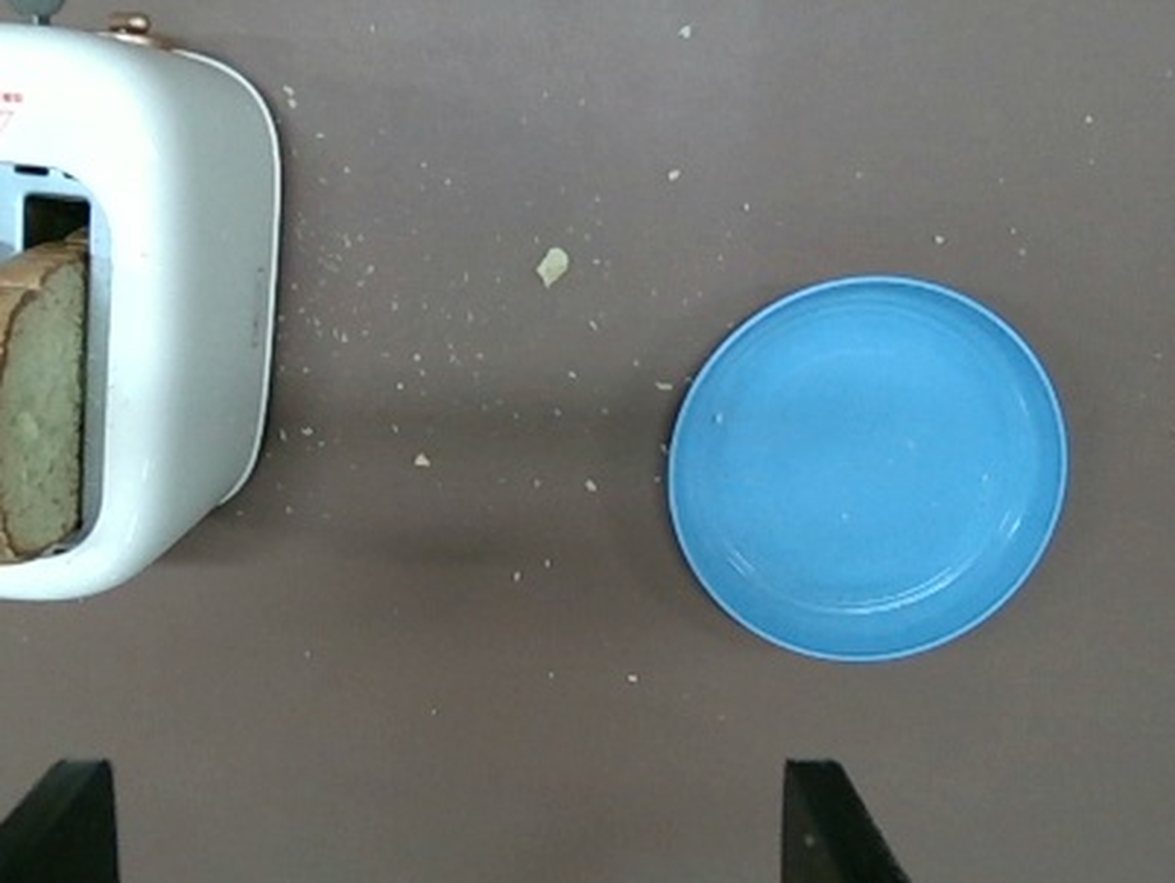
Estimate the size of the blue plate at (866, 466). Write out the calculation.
Physical size ≈ 20.0 cm
Opposite edges: (667, 470), (1068, 470)
Size in the image = 1068 − 667 = 401 px
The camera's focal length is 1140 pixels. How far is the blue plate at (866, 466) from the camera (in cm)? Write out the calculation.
Depth = focal length × physical size / size in the image = 1140 × 20.0 / 401 = 56.9 cm
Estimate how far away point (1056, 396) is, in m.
0.577
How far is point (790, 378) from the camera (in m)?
0.574
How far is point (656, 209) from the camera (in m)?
0.567
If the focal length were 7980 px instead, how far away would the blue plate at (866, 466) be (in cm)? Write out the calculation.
Depth = focal length × physical size / size in the image = 7980 × 20.0 / 401 = 398.0 cm
